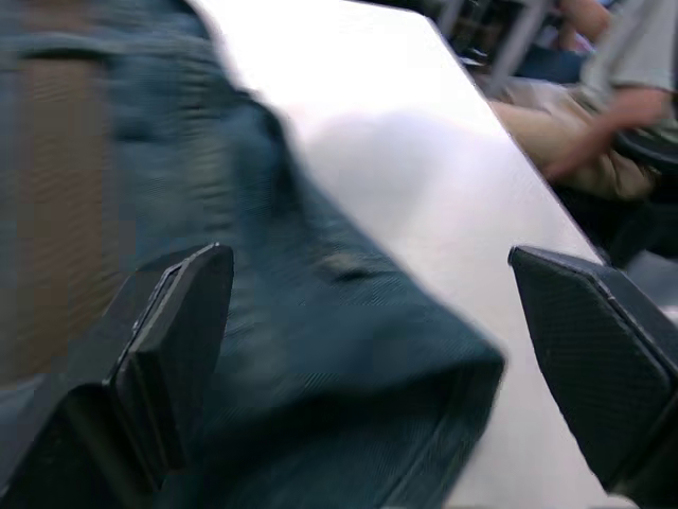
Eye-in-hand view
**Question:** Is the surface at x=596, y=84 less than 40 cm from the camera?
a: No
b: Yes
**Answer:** a: No

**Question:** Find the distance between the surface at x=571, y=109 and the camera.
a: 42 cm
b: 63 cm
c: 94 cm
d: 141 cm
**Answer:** c: 94 cm

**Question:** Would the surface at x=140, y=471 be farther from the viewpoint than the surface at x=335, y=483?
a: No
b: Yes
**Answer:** a: No

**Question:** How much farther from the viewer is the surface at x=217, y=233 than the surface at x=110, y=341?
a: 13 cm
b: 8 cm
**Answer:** b: 8 cm

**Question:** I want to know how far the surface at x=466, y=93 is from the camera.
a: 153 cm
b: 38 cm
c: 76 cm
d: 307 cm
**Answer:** b: 38 cm

